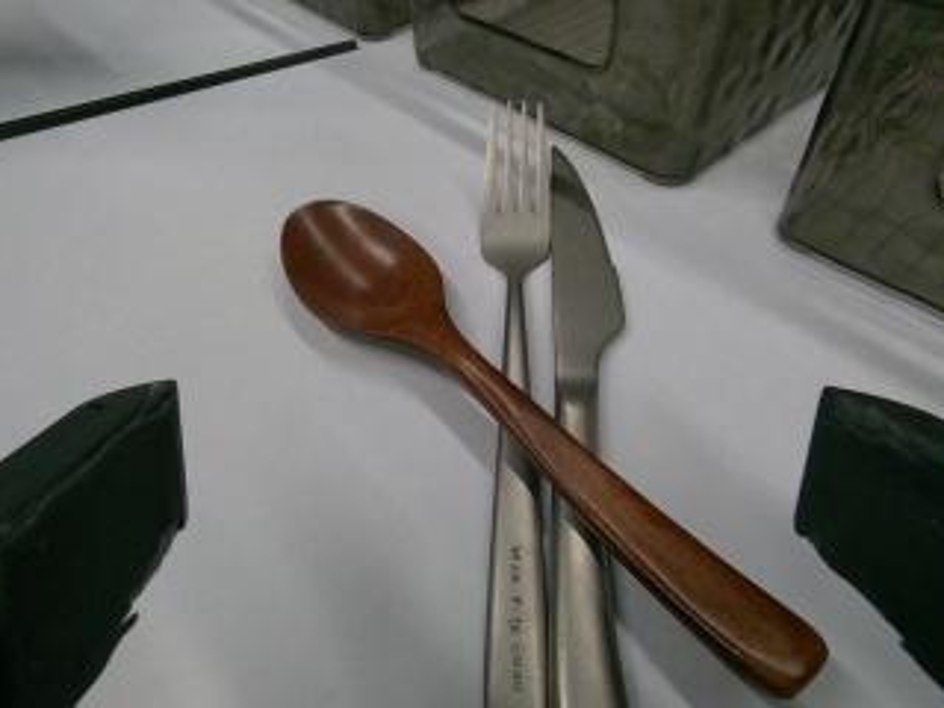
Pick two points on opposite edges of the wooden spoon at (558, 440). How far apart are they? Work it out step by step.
True span: about 17.4 cm
Edges: (290, 216), (822, 660)
Span in pixels = sqrt((822 - 290)^2 + (660 - 216)^2) = 693 px
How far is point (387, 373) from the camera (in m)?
0.184
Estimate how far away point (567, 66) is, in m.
0.230
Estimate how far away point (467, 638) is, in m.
0.135
